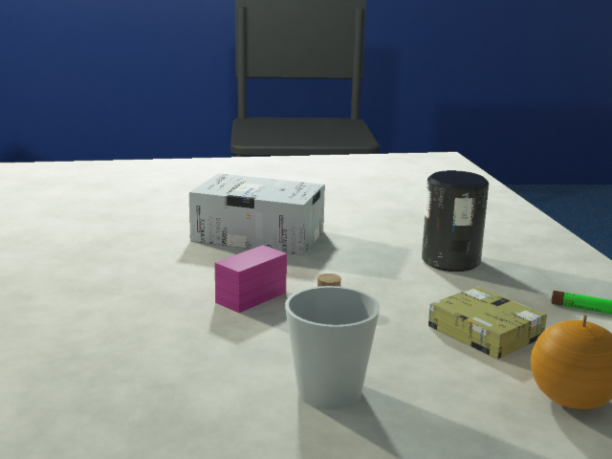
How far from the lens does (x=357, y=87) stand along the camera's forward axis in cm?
264.6

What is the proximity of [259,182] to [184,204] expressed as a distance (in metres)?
0.173

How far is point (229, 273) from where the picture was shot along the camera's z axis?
2.778ft

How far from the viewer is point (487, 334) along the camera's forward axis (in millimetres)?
771

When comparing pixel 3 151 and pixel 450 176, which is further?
pixel 3 151

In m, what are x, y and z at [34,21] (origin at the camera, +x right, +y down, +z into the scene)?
(-1.111, -0.852, 3.266)

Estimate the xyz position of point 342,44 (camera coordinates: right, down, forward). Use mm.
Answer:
(120, -605, 2608)

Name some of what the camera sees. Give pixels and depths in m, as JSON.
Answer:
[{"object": "block", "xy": [251, 278], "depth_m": 0.854}]

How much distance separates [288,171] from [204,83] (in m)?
2.113

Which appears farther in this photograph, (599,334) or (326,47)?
(326,47)

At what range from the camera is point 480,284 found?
3.079 ft

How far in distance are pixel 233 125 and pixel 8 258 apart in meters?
1.627

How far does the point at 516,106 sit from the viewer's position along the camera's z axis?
138.39 inches

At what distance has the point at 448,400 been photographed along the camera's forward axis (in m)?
0.697

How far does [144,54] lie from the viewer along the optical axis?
333.8 centimetres

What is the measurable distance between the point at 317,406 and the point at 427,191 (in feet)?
1.227

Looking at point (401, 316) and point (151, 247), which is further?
point (151, 247)

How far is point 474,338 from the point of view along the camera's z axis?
0.784m
